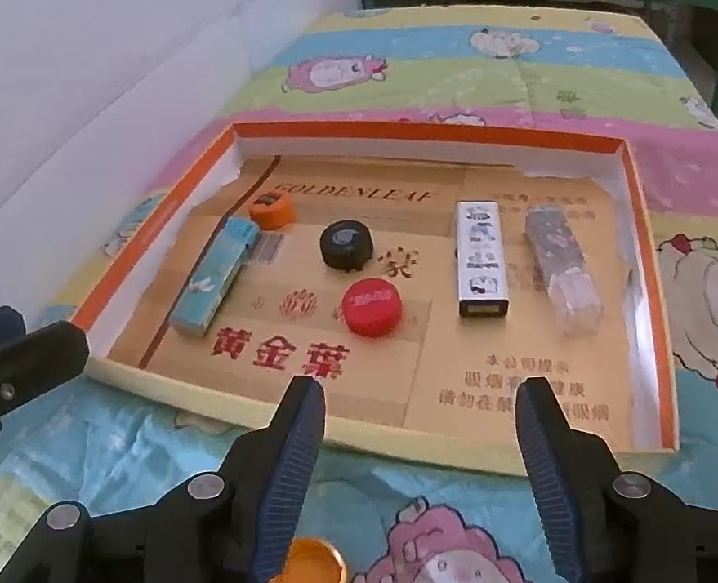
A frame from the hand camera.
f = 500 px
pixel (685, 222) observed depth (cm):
27.5
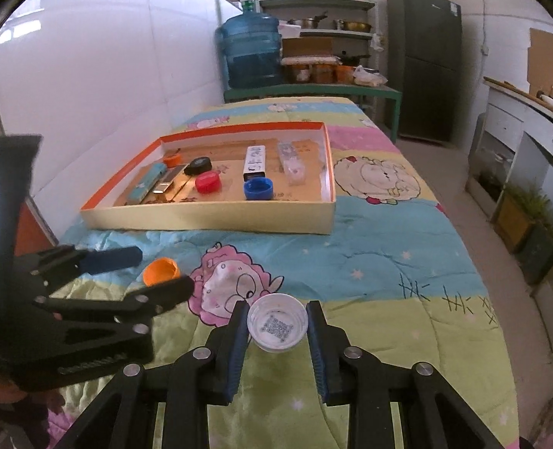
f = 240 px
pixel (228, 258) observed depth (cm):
18.6
